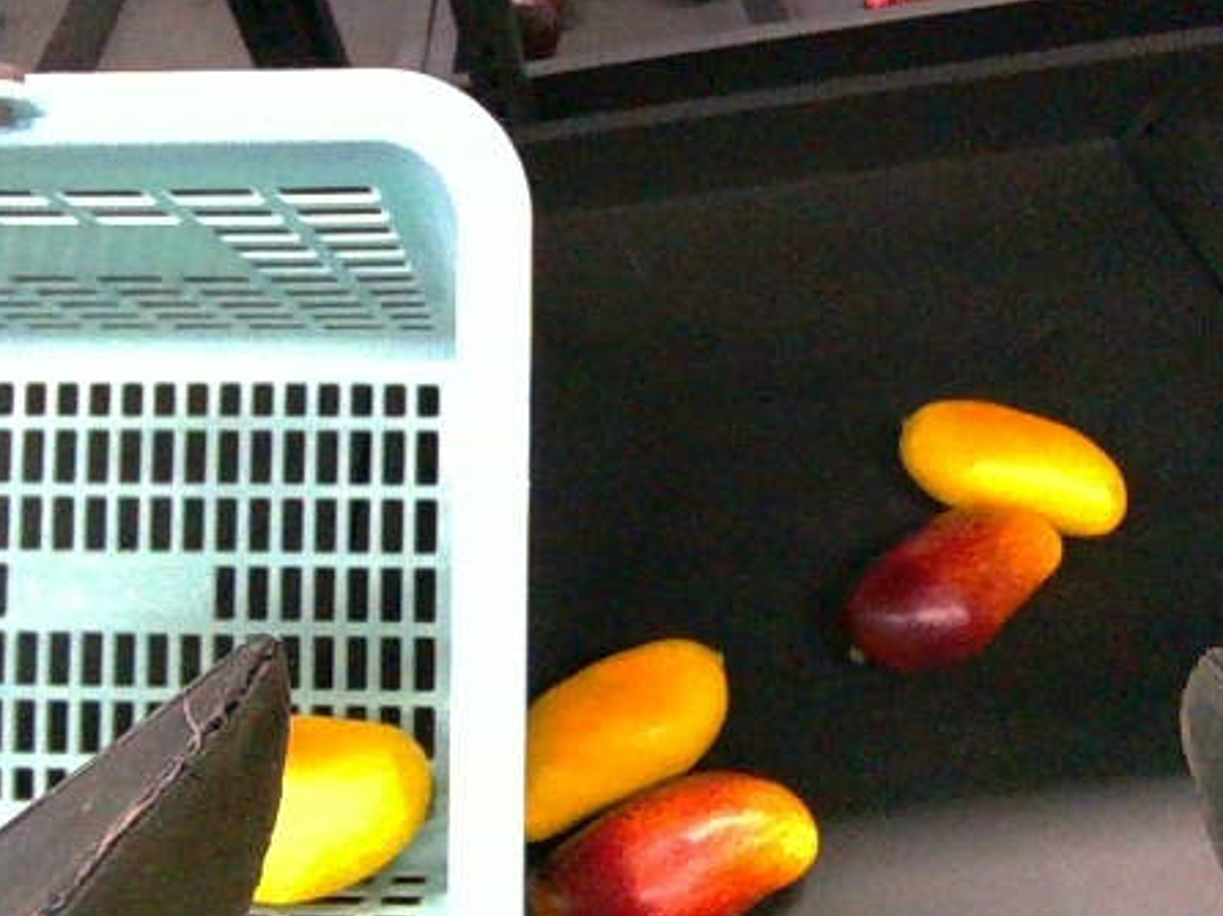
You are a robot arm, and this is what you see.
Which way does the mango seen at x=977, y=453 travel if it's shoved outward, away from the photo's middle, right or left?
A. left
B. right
B.
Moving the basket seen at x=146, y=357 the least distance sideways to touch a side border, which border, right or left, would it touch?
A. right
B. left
B.
